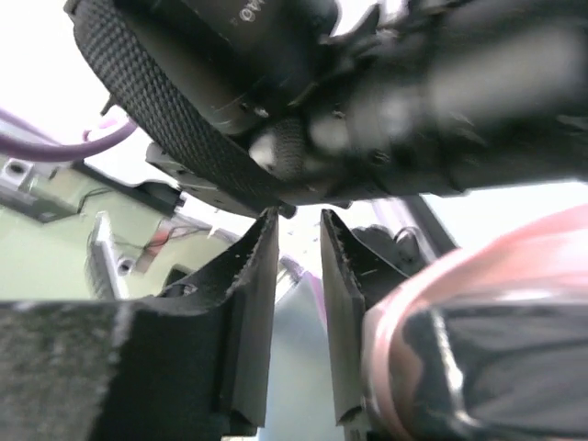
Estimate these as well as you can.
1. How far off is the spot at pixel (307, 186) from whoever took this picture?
14.6 cm
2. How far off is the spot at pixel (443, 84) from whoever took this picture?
10.2 cm
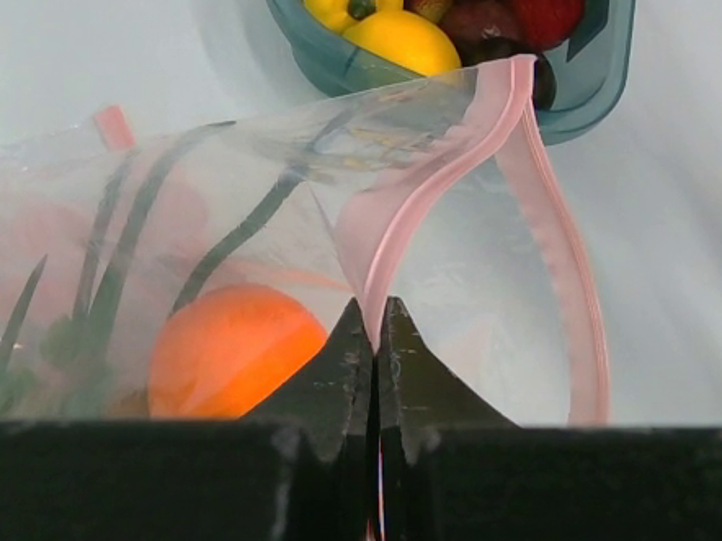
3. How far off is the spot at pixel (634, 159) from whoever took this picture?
47.9 cm
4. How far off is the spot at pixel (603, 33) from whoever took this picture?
42.4 cm
